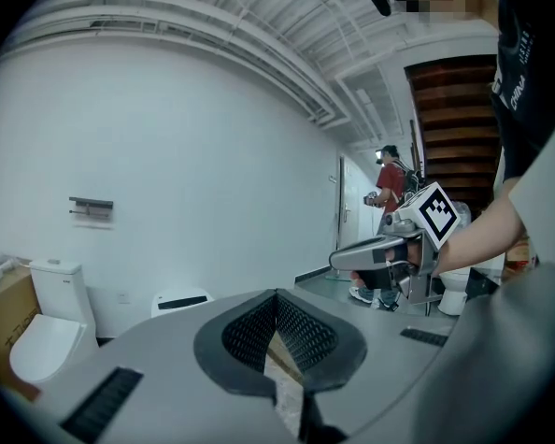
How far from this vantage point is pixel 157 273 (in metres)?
0.768

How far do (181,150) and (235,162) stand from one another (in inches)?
17.33

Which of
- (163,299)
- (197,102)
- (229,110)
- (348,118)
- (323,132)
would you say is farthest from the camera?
(323,132)

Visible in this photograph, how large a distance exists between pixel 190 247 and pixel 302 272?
1.318 metres

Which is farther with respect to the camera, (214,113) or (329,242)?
(329,242)

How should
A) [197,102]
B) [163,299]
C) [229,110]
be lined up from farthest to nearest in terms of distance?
[229,110], [197,102], [163,299]

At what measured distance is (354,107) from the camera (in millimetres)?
1501

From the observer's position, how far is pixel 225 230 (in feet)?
3.580

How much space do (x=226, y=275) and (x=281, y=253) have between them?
613 millimetres

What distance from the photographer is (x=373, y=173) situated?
370.3cm

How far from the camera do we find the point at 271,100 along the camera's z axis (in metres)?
1.305

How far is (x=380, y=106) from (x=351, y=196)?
162.6 cm

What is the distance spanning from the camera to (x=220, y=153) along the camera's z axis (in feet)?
3.346

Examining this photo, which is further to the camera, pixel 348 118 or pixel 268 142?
pixel 348 118

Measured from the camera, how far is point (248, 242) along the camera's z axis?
4.019 feet

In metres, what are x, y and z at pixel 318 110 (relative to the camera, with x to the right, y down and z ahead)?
(0.567, -1.531, 1.599)

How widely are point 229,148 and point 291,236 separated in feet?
3.568

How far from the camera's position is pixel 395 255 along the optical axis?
0.158m

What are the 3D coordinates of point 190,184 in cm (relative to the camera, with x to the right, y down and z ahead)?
(-62.8, -26.6, 90.0)

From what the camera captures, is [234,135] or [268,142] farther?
[268,142]

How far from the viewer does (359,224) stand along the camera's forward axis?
2.852 meters

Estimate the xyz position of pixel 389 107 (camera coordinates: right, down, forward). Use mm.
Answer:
(1612, -1617, 1361)

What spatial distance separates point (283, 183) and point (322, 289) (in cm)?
130.6
